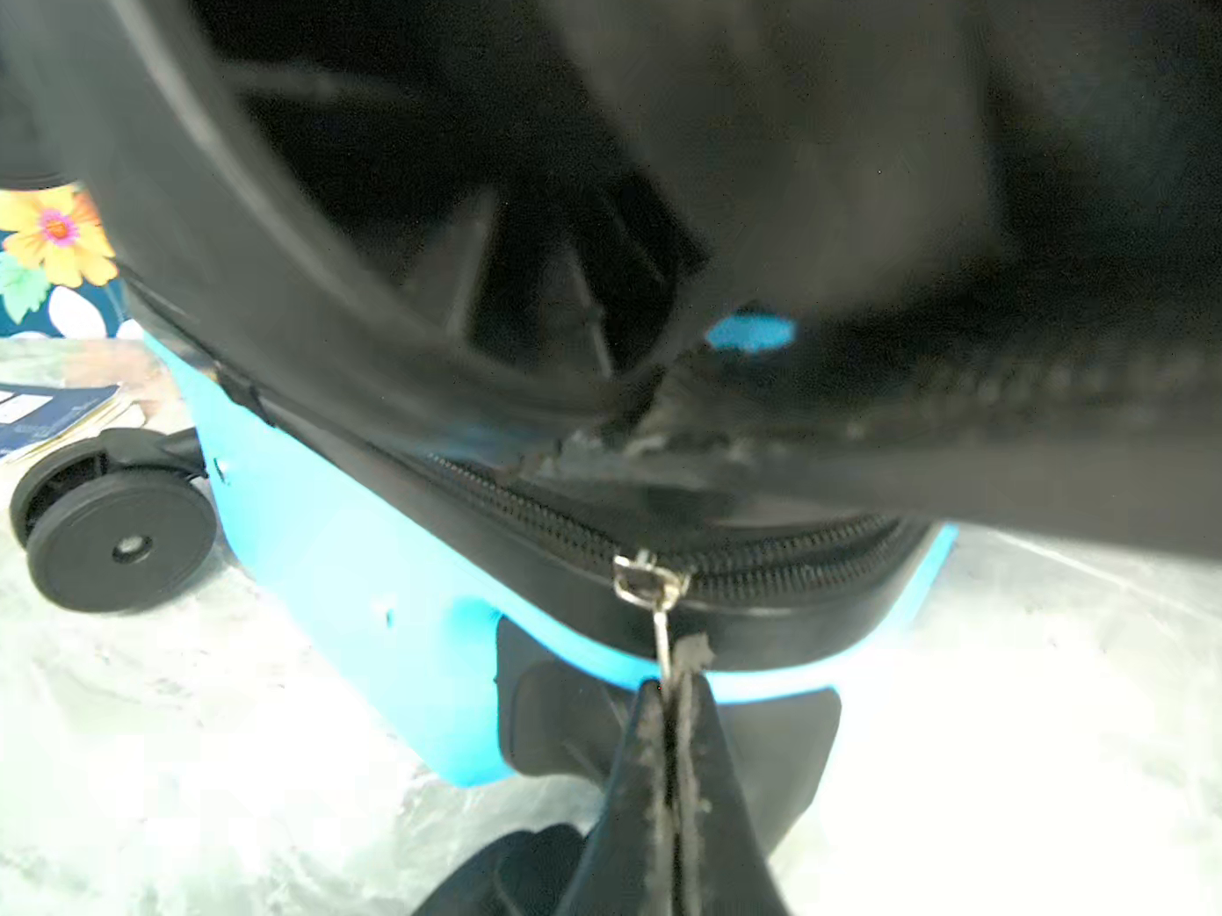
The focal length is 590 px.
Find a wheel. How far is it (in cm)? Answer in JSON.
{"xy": [118, 544], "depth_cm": 23.6}
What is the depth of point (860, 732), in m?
0.24
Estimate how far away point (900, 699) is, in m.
0.26
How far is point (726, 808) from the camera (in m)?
0.07
